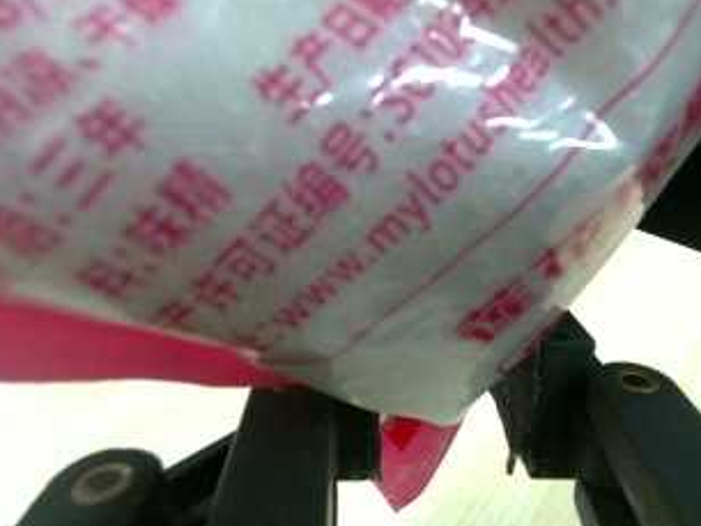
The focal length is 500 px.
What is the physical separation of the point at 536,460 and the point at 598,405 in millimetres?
17

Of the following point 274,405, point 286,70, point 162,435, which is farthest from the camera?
point 162,435

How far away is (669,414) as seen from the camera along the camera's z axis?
0.202ft

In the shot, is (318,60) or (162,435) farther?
(162,435)

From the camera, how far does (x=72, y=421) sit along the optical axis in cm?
16.1

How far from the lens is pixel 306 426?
65 millimetres

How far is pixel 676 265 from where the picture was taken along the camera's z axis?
0.265 m

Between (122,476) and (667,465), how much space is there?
0.206 feet

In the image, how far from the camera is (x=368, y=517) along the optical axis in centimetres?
13.8

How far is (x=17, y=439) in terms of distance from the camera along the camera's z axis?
155 millimetres

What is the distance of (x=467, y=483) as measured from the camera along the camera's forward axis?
0.484ft

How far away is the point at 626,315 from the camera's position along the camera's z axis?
0.223m

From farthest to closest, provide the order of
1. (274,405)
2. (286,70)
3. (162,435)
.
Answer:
(162,435)
(274,405)
(286,70)

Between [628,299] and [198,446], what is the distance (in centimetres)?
20.2

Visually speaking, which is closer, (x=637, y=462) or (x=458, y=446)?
(x=637, y=462)

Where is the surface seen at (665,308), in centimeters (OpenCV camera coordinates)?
(15.3, 2.2, 22.9)

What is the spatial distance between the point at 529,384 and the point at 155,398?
0.441ft

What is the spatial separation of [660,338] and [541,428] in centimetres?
17.2

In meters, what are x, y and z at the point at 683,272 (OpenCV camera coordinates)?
(0.184, 0.005, 0.259)

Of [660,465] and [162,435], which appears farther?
[162,435]

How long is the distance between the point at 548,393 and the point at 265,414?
4.3 centimetres

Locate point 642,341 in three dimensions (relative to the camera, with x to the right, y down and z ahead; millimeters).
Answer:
(129, 34, 208)

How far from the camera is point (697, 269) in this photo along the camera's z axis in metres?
0.263
